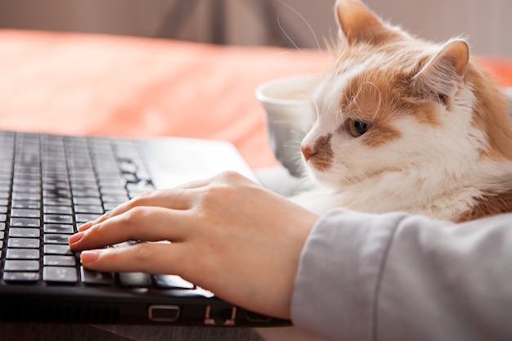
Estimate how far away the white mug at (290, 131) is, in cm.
77.4
